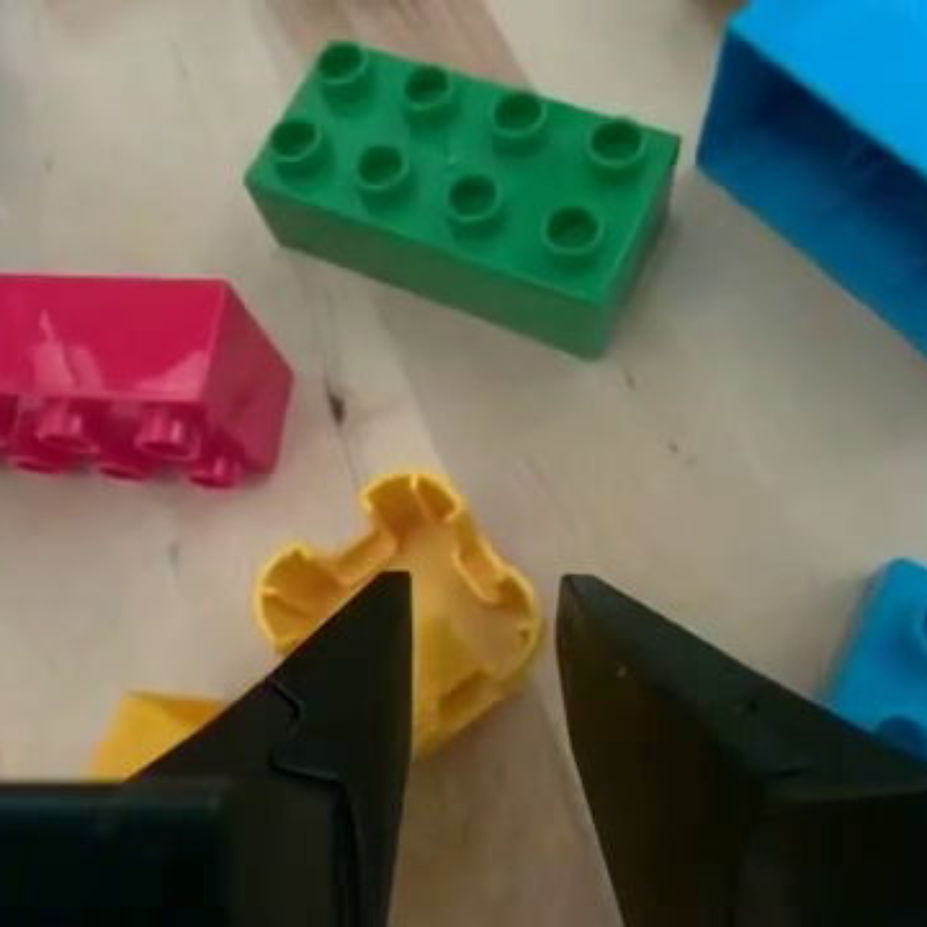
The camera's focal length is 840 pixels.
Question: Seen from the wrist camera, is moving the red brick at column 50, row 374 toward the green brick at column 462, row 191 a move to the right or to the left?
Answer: right

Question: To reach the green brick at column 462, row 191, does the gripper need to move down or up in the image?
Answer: up

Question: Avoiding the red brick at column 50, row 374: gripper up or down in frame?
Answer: down

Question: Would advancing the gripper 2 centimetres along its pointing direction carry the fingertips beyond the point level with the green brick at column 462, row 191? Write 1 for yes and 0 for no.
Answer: 0

